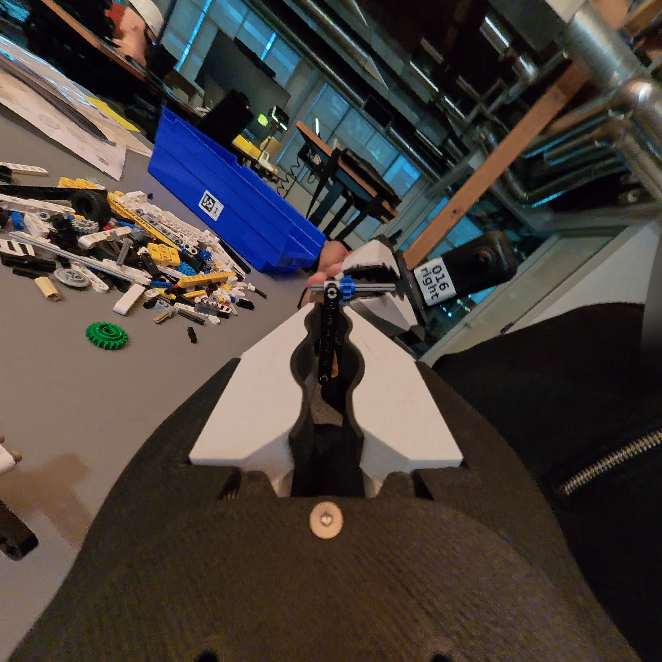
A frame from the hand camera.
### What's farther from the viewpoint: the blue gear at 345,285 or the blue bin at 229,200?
The blue bin.

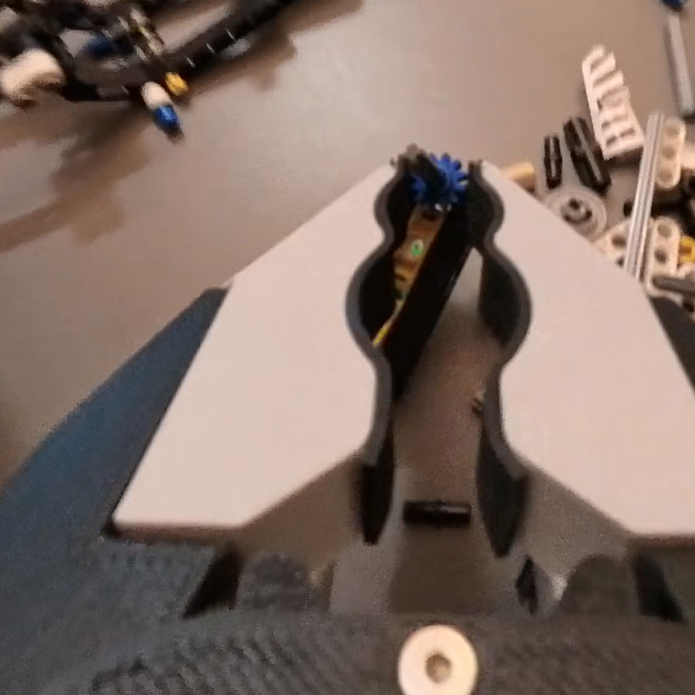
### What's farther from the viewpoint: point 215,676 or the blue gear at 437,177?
The blue gear at 437,177.

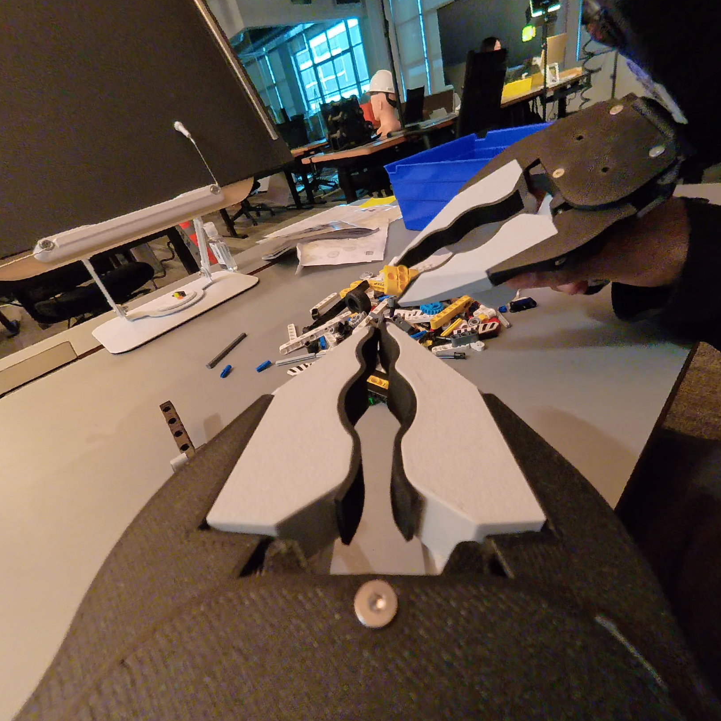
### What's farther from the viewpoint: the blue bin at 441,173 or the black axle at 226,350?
The blue bin.

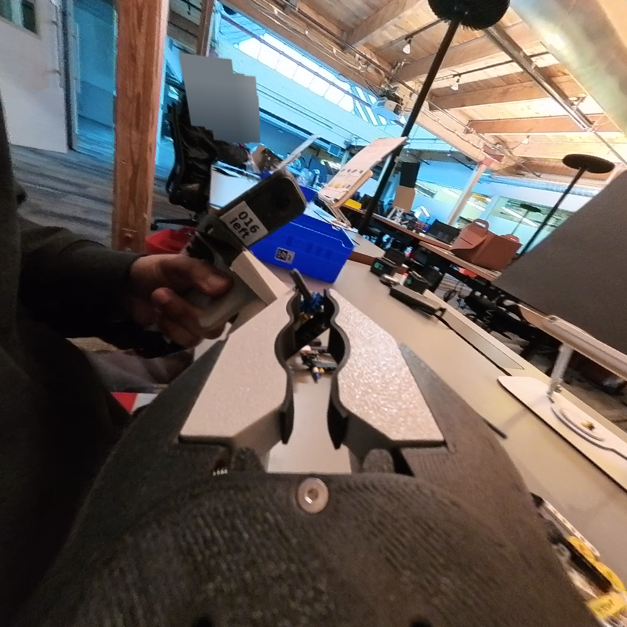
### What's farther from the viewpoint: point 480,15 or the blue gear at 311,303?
Point 480,15.

